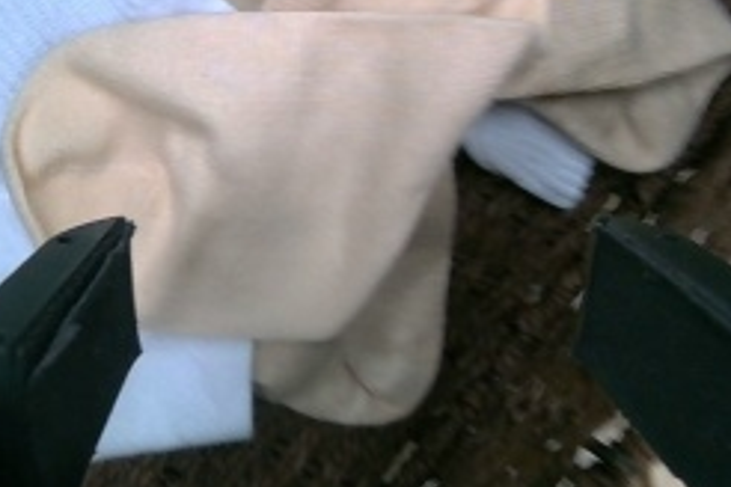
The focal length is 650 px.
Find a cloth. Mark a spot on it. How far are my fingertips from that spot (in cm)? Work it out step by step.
Where the fingertips would meet: pixel (352, 257), depth ≈ 11.4 cm
Cloth: pixel (262, 141), depth ≈ 14.7 cm
Ahead = object depth − fingertip depth = 14.7 − 11.4 = 3.3 cm
Right of the fingertips ≈ -1.7 cm
Down from the fingertips ≈ -2.4 cm
Straight-line distance = √(ahead² + right² + down²) = √(3.3² + (-1.7)² + (-2.4)²) = 4.4 cm
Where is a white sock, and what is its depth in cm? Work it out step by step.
Position in the image: (512, 144)
Edges: (513, 181), (549, 126)
Span in the image = √((549 − 513)² + (181 − 126)²) = 66 px
Physical span ≈ 1.8 cm
Distance from the camera = focal length × physical span ÷ span in the image = 650 × 1.8 ÷ 66 = 17.7 cm
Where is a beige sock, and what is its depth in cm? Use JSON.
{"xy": [646, 43], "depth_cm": 16.6}
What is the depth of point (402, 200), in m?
0.153
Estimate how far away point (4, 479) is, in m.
0.068
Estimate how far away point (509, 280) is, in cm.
18.9
